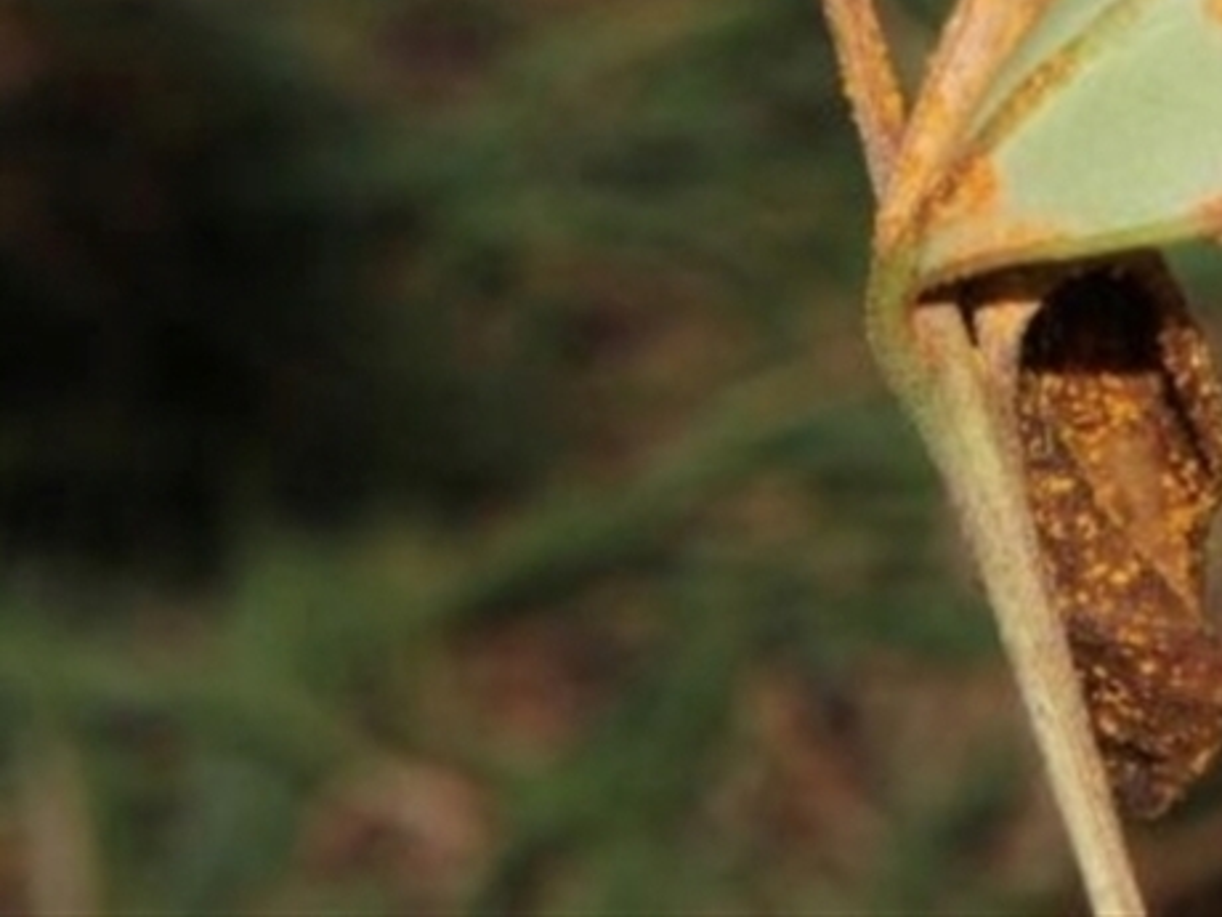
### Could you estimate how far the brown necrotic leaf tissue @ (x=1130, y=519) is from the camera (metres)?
0.239 m.

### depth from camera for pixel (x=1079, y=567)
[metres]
0.238 m.

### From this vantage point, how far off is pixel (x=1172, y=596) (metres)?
0.238 m.

